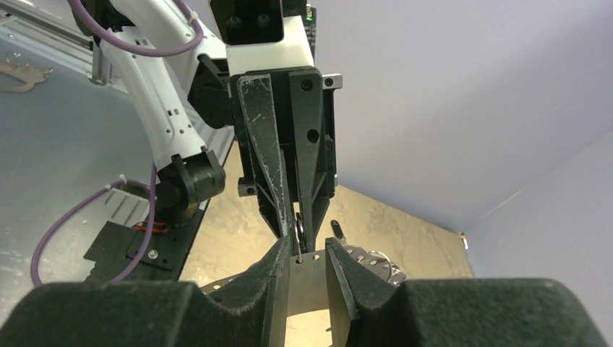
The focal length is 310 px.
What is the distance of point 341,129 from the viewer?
0.755 metres

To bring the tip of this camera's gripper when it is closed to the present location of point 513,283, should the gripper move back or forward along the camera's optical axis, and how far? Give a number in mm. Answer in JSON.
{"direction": "back", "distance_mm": 113}

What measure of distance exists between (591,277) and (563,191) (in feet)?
0.684

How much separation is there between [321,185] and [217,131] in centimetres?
57.0

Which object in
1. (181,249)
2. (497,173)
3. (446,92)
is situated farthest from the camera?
(497,173)

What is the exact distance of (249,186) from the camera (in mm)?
248

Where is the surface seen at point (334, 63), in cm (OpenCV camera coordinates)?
(4.6, -23.6, 65.1)

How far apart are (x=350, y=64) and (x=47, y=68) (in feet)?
1.983

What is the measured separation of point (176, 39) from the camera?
352 mm

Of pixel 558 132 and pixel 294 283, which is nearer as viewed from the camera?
pixel 294 283

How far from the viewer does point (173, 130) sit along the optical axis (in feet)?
1.441

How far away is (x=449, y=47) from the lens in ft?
2.027

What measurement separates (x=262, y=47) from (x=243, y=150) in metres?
0.075

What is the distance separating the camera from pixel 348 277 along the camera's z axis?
0.089 meters

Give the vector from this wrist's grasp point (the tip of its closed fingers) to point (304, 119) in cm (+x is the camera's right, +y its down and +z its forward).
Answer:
(-0.3, -6.4, 5.5)

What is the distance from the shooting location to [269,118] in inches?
7.97

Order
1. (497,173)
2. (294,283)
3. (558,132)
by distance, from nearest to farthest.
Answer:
(294,283) < (558,132) < (497,173)

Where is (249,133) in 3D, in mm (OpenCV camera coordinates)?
(-41, -29, 203)

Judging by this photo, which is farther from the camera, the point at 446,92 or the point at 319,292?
the point at 446,92

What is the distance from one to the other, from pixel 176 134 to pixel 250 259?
254mm

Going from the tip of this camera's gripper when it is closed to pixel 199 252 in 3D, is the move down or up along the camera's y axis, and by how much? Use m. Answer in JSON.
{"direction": "down", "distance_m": 0.100}

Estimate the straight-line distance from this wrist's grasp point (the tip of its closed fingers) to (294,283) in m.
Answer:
0.037

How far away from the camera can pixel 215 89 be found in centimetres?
32.0

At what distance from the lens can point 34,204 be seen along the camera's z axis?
17.65 inches

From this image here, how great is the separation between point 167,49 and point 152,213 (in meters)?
0.257

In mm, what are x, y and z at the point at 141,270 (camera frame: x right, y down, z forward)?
(-253, 136, 460)

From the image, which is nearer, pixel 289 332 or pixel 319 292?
pixel 319 292
